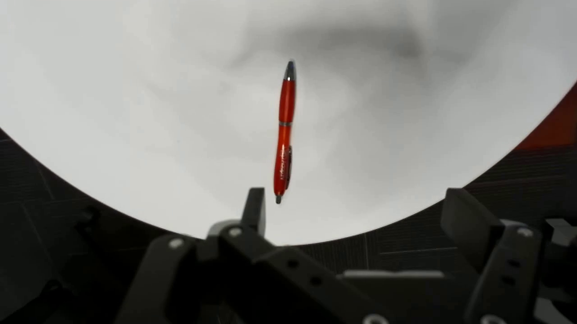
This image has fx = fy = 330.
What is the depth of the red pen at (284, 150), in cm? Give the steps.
True size ≈ 13.8 cm
Endpoints: (280, 203), (291, 60)
Apparent size = sqrt((291 - 280)^2 + (203 - 60)^2) = 143 px
Depth = focal length * true size / apparent size = 330 * 13.8 / 143 = 31.8 cm
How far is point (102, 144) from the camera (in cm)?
32.8
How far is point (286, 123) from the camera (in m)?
0.299
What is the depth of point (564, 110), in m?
0.964
